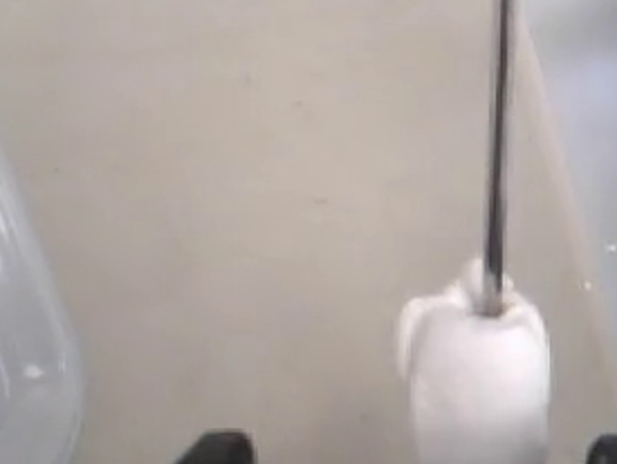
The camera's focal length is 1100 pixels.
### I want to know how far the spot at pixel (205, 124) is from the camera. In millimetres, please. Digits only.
397

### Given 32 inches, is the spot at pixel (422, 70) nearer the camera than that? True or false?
True.

